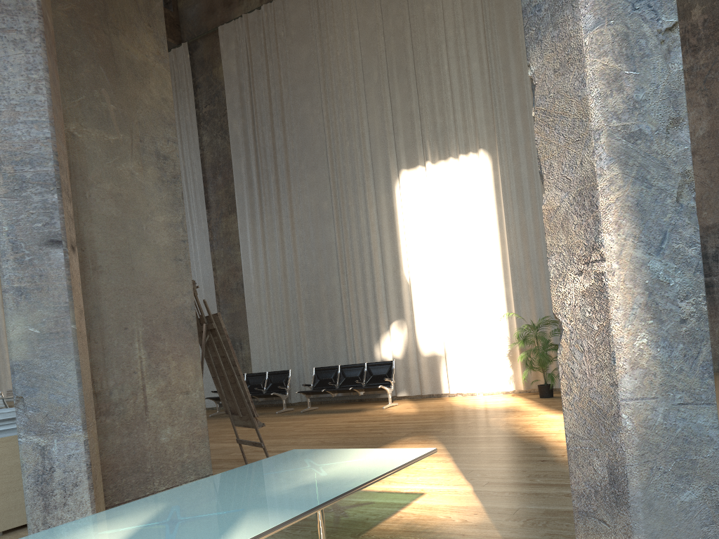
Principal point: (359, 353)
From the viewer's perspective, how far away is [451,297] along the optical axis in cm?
1155

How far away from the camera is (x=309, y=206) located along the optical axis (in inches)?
511

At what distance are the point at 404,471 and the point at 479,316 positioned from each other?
20.9 feet

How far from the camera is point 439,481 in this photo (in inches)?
191

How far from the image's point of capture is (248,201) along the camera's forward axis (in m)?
13.8

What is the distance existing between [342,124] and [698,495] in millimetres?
11904

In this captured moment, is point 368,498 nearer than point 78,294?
No

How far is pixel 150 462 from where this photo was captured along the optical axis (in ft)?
14.6

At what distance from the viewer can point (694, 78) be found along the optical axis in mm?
9502

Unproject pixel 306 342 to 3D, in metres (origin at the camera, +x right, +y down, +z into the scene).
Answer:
(-1.14, -0.22, 13.29)

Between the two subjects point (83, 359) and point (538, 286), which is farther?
point (538, 286)

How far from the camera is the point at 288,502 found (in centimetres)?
239

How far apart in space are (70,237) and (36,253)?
220 millimetres

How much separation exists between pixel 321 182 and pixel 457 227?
10.5 feet

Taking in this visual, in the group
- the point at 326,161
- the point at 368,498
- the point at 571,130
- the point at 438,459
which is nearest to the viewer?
the point at 571,130

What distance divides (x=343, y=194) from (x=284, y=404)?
4.43 m

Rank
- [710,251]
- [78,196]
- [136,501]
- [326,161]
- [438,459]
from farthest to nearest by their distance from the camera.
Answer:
[326,161] → [710,251] → [438,459] → [78,196] → [136,501]

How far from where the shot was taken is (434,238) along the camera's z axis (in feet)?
37.9

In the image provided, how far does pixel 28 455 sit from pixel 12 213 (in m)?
1.22

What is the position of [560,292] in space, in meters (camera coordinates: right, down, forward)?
(0.63, -0.19, 1.94)

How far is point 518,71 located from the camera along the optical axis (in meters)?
10.7

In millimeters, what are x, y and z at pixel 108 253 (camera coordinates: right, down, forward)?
(-1753, -698, 4308)

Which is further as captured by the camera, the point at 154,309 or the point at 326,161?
the point at 326,161
